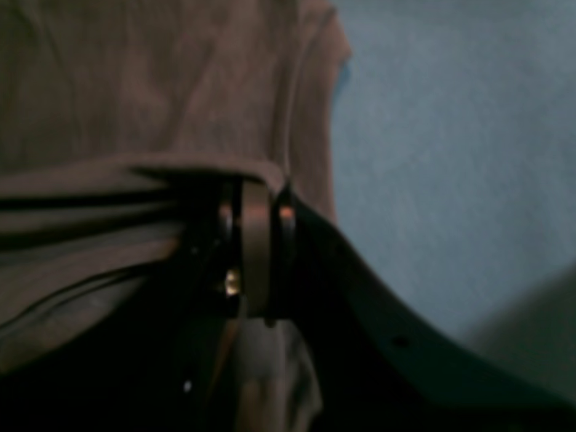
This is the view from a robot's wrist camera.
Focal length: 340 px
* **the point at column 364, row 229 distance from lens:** 6 in
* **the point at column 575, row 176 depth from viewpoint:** 6 in
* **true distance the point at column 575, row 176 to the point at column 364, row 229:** 4 in
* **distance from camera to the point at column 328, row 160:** 6 in
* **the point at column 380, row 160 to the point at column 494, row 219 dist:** 2 in
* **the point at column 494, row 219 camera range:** 6 in
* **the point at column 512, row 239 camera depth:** 6 in
